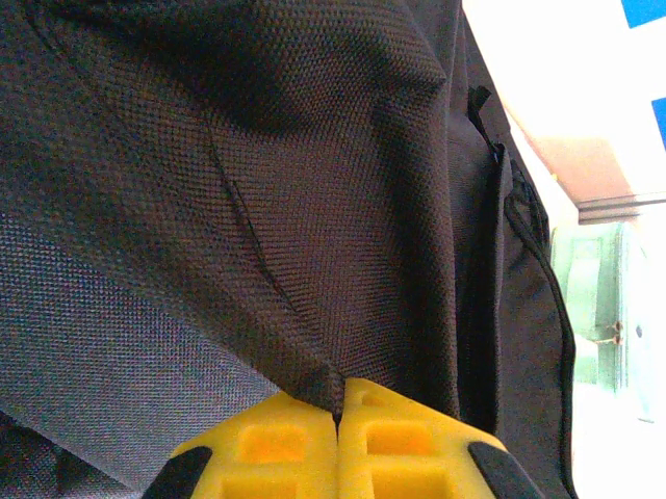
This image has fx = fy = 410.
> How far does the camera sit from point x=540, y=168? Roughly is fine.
Point x=540, y=168 sits about 0.58 meters away.
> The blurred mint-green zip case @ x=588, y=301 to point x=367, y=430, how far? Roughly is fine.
roughly 0.54 meters
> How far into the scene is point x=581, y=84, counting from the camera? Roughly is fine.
Close to 0.48 meters.
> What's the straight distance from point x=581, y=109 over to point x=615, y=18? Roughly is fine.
That's roughly 0.14 meters.
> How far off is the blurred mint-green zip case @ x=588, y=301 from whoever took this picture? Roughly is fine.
I'd say 0.50 meters.
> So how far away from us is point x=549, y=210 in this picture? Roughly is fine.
It's roughly 0.59 meters from the lens.
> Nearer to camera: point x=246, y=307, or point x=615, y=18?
Going with point x=246, y=307.
